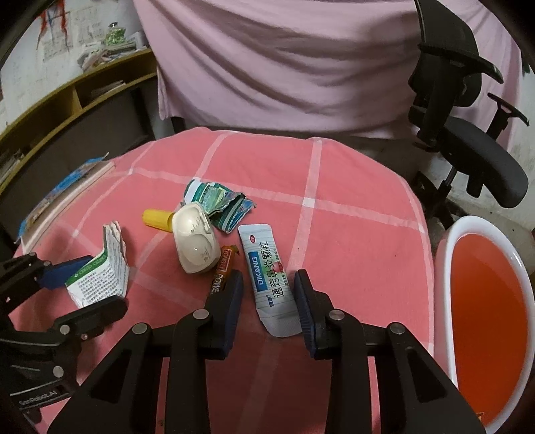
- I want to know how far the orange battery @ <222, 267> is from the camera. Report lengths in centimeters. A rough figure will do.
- Looks like 12 cm.
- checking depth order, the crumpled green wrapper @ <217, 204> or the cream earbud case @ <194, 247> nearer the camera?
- Should be the cream earbud case.
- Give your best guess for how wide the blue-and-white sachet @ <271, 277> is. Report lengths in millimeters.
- Best guess: 20 mm.
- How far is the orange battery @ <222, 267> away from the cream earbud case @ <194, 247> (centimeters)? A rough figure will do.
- Around 2 cm.
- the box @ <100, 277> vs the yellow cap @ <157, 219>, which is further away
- The yellow cap lies farther out.
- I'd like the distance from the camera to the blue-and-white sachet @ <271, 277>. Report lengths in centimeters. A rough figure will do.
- Maybe 12 cm.
